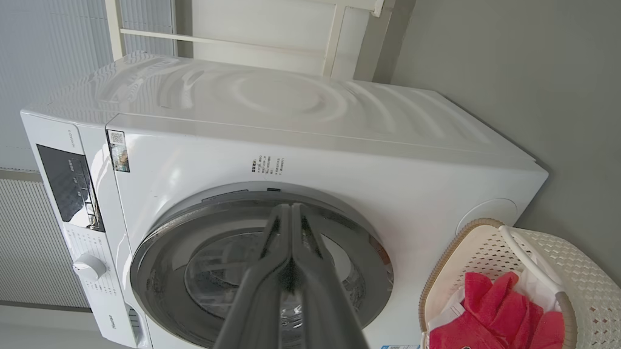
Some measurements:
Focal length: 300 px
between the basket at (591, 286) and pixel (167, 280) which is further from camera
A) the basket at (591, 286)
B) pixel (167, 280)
B
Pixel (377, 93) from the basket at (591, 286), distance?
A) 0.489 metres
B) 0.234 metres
A
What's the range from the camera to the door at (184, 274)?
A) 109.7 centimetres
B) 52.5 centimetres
B
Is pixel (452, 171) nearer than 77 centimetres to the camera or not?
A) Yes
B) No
A
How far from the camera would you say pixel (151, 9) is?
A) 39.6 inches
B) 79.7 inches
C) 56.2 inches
A
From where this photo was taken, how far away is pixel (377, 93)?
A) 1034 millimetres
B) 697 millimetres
B
